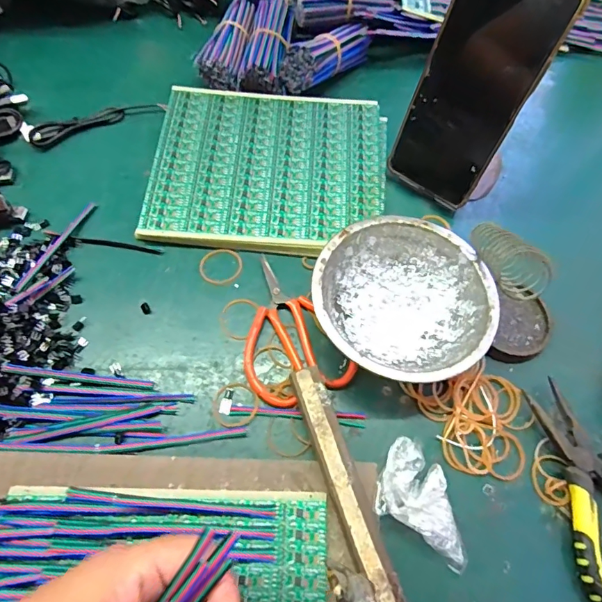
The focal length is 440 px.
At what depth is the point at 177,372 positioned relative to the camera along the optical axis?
31.9 centimetres

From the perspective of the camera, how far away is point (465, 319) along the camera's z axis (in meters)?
0.322

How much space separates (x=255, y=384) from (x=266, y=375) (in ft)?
0.038

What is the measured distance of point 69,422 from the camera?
294 millimetres

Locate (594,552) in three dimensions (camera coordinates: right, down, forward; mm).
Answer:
(182, 156, 265)

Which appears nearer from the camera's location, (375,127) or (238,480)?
(238,480)

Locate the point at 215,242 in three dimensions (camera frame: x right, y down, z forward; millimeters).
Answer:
(-68, -47, 357)

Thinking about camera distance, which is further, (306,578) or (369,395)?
(369,395)

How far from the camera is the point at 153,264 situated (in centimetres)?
35.8

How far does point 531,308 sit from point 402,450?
0.165m

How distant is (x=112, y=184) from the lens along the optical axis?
383 mm

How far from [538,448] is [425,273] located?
0.149m

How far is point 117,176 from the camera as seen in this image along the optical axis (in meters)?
0.385

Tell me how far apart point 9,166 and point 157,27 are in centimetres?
23.0

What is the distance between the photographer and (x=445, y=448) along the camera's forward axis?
0.299 m

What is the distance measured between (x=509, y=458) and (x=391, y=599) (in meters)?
0.123

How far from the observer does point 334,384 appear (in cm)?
31.2

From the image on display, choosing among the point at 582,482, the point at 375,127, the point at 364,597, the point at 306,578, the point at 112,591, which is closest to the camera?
the point at 112,591

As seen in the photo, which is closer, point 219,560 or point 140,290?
point 219,560

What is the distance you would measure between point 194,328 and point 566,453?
27.6 centimetres

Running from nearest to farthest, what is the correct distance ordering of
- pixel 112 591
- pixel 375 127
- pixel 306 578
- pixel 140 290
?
1. pixel 112 591
2. pixel 306 578
3. pixel 140 290
4. pixel 375 127

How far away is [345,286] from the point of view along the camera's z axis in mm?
340

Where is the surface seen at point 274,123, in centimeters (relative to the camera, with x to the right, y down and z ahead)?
(-2.4, -16.3, 40.8)
